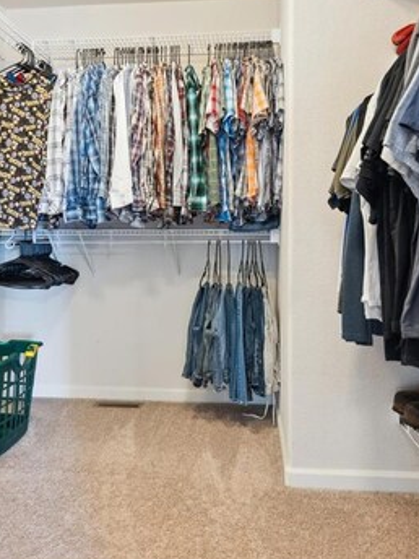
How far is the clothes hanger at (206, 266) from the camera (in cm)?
251.6
